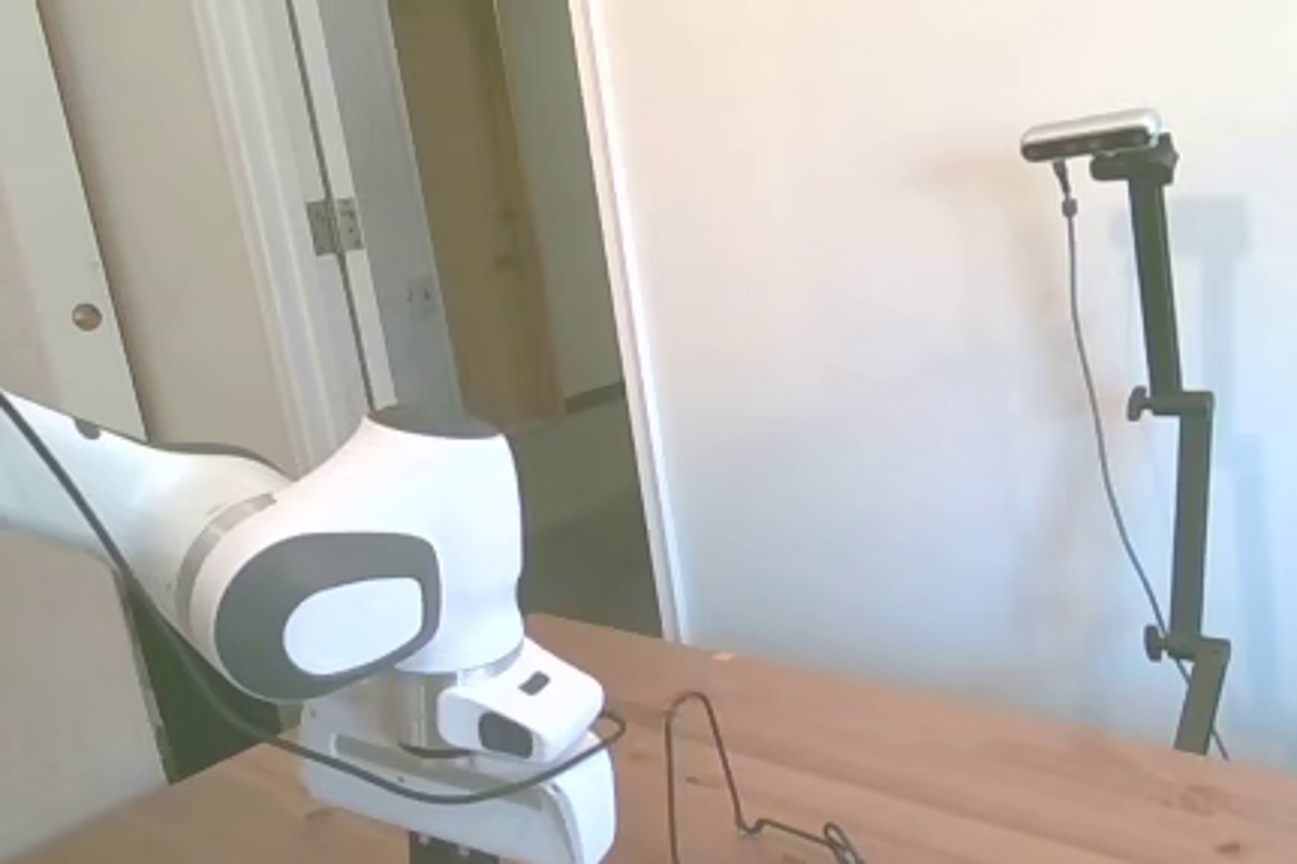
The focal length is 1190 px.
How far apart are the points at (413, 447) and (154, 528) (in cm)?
14.1
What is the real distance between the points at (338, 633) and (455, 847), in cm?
20.1
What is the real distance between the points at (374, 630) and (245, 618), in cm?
6.0
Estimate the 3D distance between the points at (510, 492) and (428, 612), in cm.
7.8
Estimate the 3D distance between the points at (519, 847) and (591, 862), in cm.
4.5
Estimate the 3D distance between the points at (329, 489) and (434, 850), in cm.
25.2
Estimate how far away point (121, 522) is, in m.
0.605
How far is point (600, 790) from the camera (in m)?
0.658
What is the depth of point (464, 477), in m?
0.602
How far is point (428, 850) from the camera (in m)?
0.708
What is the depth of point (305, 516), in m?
0.564
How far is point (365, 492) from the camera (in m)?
0.579
